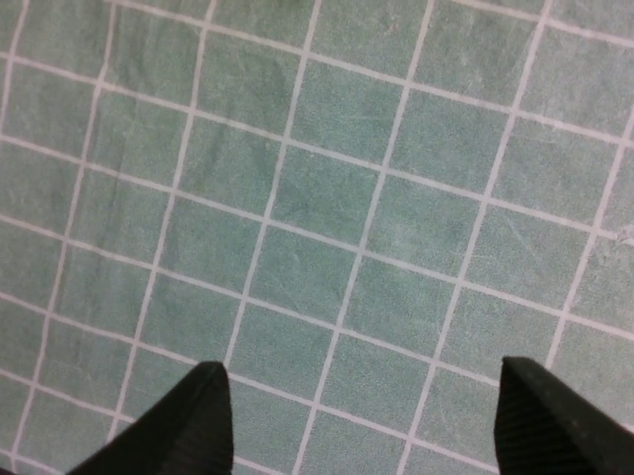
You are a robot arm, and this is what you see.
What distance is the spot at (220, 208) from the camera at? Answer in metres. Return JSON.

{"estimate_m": 0.292}

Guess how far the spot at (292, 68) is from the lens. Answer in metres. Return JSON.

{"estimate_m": 0.278}

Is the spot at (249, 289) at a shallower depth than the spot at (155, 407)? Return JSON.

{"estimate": false}

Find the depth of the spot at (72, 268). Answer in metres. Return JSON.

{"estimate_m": 0.310}

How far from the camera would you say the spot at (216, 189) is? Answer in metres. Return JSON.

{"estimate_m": 0.292}

